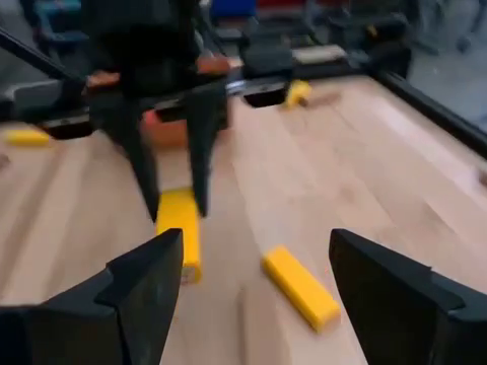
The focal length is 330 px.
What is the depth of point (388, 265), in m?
0.08
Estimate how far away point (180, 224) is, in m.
0.17
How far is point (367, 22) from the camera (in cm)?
214.6
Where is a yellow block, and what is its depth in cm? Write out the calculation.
Position in the image: (311, 299)
Edges: (271, 251), (329, 321)
Size in pixels = sqrt((329 - 271)^2 + (321 - 251)^2) = 91 px
Physical size ≈ 7.3 cm
Depth = focal length * physical size / size in pixels = 330 * 7.3 / 91 = 26.5 cm
